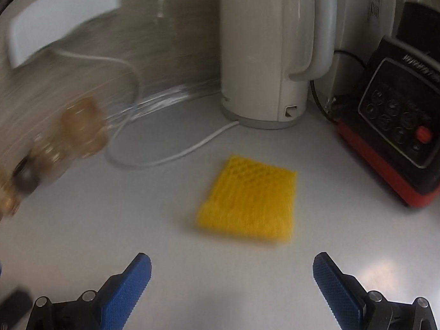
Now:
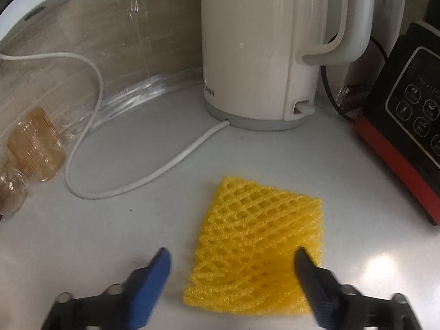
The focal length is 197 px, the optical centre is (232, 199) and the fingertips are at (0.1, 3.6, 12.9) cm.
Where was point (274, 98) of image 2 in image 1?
[270, 104]
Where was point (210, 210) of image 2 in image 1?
[219, 174]
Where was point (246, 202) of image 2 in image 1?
[244, 169]
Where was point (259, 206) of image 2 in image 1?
[252, 172]
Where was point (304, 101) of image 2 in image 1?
[292, 107]
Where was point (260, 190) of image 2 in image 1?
[254, 163]
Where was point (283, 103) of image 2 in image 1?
[277, 107]
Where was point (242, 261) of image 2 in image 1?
[238, 203]
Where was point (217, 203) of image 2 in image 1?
[225, 170]
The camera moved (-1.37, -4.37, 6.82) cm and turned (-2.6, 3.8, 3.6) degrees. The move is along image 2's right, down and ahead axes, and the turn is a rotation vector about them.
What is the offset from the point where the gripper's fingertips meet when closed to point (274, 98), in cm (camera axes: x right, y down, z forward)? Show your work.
In image 1: (270, 104)
Lens distortion: large, but it mostly cancels out here
Without the rotation = (270, 104) rotated by (2.6, -3.8, -3.6) degrees = (251, 92)
Disparity in x = 251 - 274 = -23 px
Pixels from centre = 251 - 232 = 19 px
Depth = (focal length × move right - pixels from centre × move ahead) / disparity = (197 × (-1.37) - 19 × 6.82) / (-23) = (-269.89 - 129.58) / (-23) = -399.47 / (-23) = 17.4 cm
Right of the camera ≈ 4.2 cm
Down from the camera ≈ -10.0 cm
Offset = (right, down, depth) - fingertips = (4.2, -10.0, 17.4) - (0.1, 3.6, 12.9) = (4.1, -13.6, 4.5) cm
If I closed now, would that point be between the fingertips? no
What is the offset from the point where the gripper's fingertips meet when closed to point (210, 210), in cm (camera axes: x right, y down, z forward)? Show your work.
In image 1: (219, 174)
Lens distortion: small
Without the rotation = (219, 174) rotated by (2.6, -3.8, -3.6) degrees = (204, 166)
Disparity in y = 166 - 210 = -44 px
Pixels from centre = 166 - 199 = -33 px
Depth = (focal length × move down - pixels from centre × move ahead) / disparity = (197 × (-4.37) - (-33) × 6.82) / (-44) = (-860.89 - (-225.06)) / (-44) = -635.83 / (-44) = 14.5 cm
Right of the camera = (x - centre x) × depth / focal length = (210 - 232) × 14.5 / 197 = -1.6 cm
Down from the camera = (y - centre y) × depth / focal length = (210 - 199) × 14.5 / 197 = 0.8 cm
Offset = (right, down, depth) - fingertips = (-1.6, 0.8, 14.5) - (0.1, 3.6, 12.9) = (-1.7, -2.8, 1.6) cm
If I closed now, would that point be between the fingertips? no
